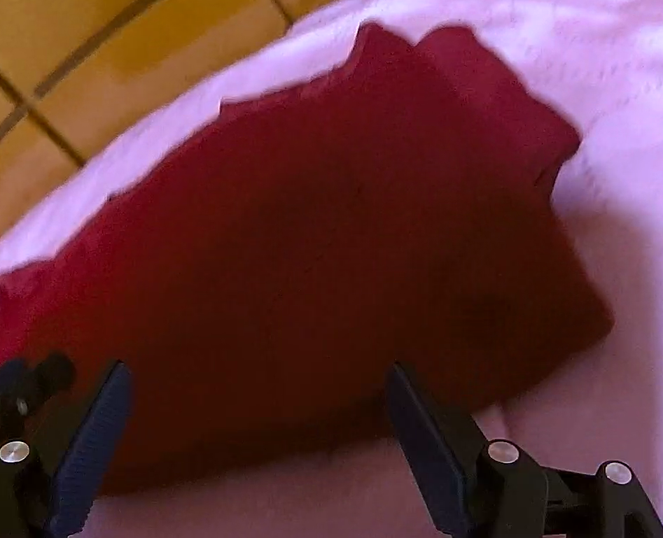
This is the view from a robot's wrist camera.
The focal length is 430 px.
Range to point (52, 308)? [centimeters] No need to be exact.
About 26 centimeters
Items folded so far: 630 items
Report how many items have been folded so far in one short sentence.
So far, 630 items have been folded.
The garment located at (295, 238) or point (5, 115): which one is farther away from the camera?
Point (5, 115)
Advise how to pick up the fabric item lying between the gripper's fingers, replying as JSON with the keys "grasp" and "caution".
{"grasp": "pinch a raised fold or edge of the fabric between the fingers", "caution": "avoid also catching the cloth underneath"}
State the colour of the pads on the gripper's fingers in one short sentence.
The pads on the gripper's fingers are dark blue.
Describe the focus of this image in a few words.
Soft and slightly blurry.
